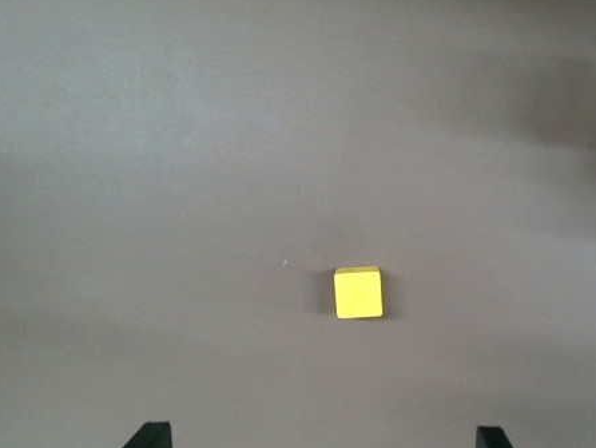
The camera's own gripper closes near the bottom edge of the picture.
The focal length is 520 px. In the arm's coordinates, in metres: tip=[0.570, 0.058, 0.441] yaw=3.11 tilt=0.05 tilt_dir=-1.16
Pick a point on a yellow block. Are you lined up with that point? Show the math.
Yellow block: at (357, 282)
Going straight down, the gripper lands at: (357, 280)
Offset right in the image ≈ 0.000 m
Offset up in the image ≈ -0.003 m
Image right, in the arm's axes = (cos(yaw), sin(yaw)) = (cos(3.11), sin(3.11)) = (-1.000, 0.032)
Image up, in the arm's axes = (-sin(yaw), cos(yaw)) = (-0.032, -1.000)
Move = offset right × image right + offset up × image up = 0.000 × (-1.000, 0.032) + (-0.003) × (-0.032, -1.000) = (0.000, 0.003) m
New position = tip + move = (0.570, 0.058) + (0.000, 0.003) = (0.570, 0.061) m
Length of the move = √(0.000² + 0.003²) = 0.003 m
Lined up (within 0.02 m)? 0.003 < 0.02, so yes
